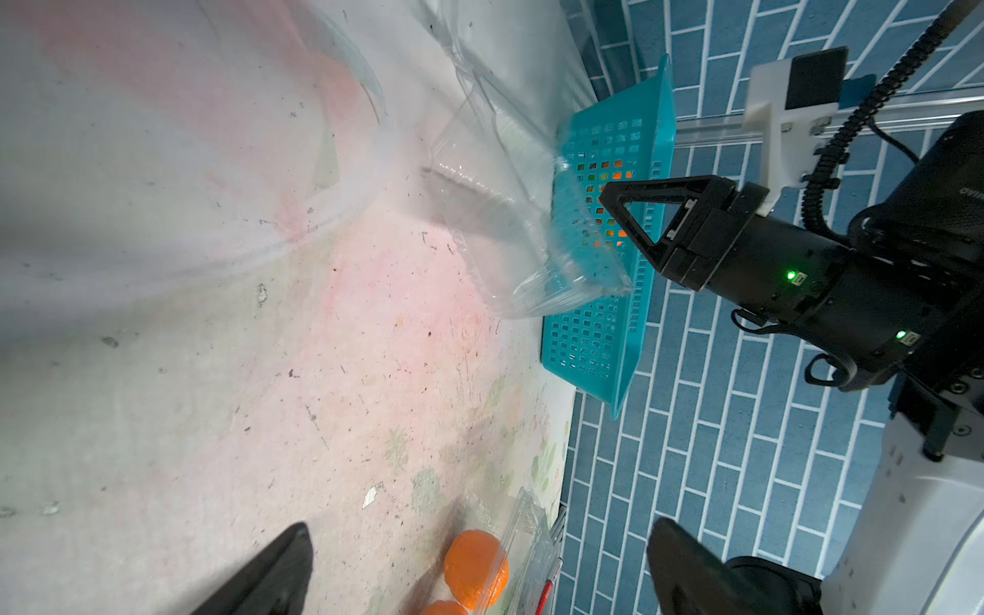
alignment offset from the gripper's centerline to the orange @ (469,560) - left 0.010 m, then down 0.213 m
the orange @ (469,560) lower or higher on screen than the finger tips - lower
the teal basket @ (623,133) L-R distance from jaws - right 0.144 m
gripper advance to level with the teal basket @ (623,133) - 0.331 m
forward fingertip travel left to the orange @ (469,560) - 0.119 m
